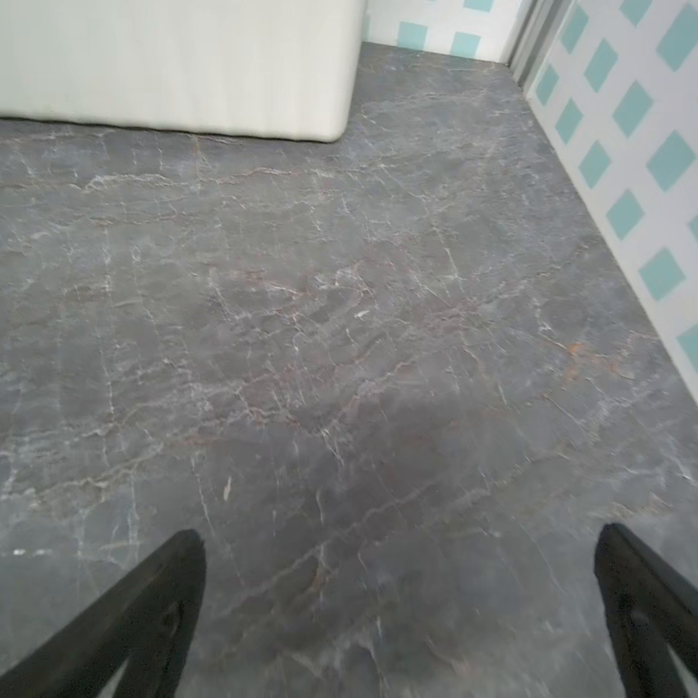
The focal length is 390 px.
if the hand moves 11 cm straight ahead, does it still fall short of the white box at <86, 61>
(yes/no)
Yes.
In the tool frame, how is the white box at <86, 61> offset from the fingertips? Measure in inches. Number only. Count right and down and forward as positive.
-6.2, -4.6, 6.7
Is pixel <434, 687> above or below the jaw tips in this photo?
Below.
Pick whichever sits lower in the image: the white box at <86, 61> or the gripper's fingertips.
The gripper's fingertips.
